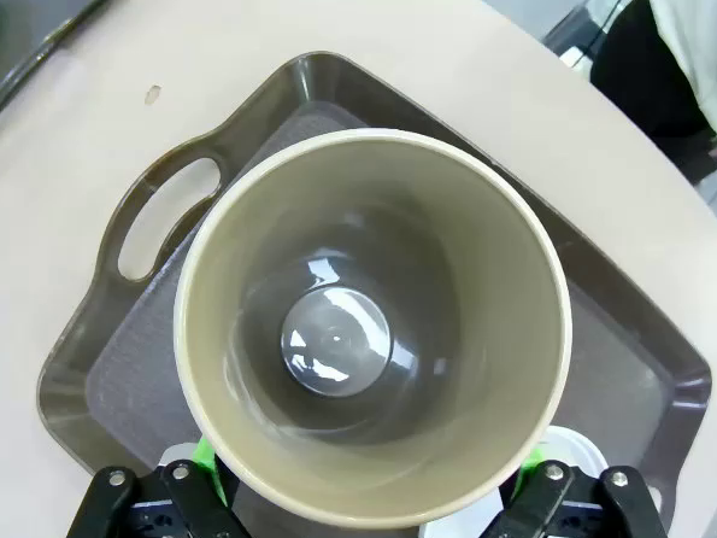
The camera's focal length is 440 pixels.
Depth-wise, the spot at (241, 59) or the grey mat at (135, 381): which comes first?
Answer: The grey mat at (135, 381).
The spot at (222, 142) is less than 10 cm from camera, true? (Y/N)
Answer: N
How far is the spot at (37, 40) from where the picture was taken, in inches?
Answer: 10.1 in or so.
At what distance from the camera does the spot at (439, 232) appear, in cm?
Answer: It's 12.1 cm away.
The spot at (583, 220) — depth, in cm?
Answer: I'd estimate 28.3 cm.
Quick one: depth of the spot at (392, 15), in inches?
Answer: About 11.6 in.
